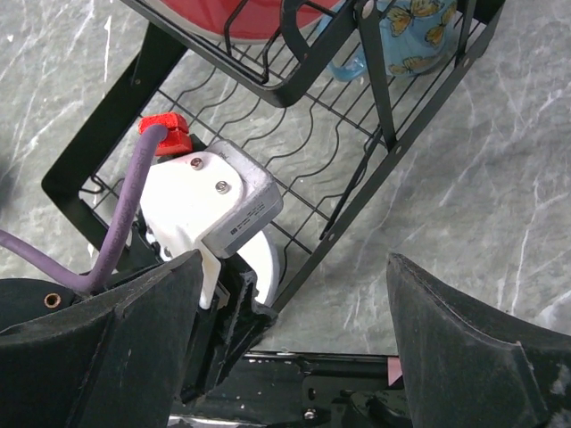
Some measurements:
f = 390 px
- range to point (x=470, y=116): 37 cm
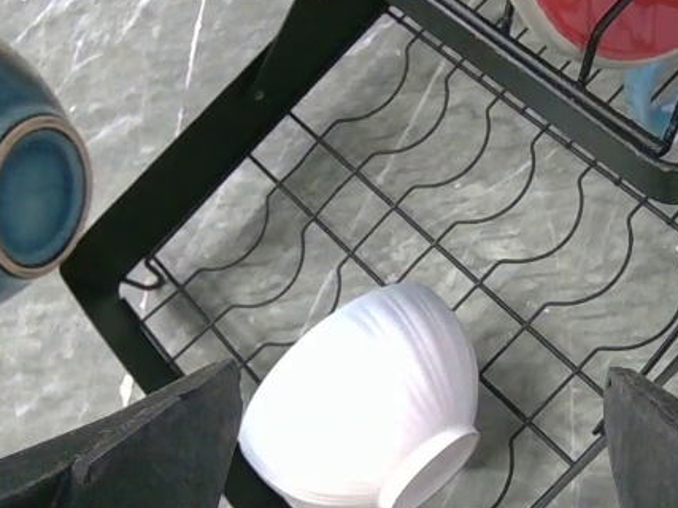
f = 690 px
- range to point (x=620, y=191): 36 cm
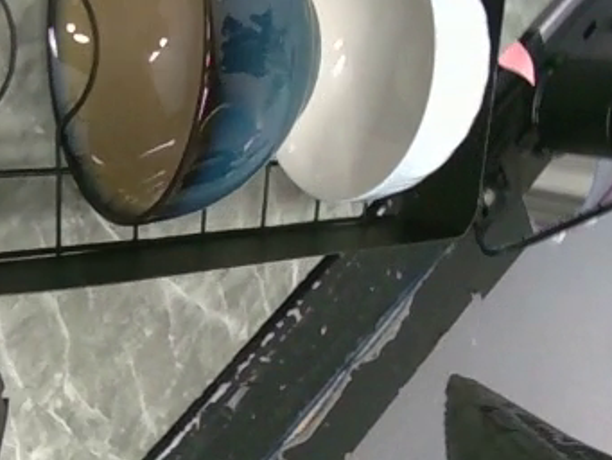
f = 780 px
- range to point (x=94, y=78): 29 cm
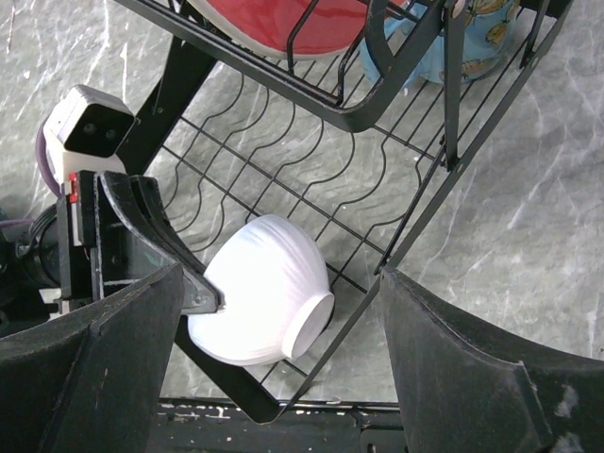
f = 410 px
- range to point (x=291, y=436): 37 cm
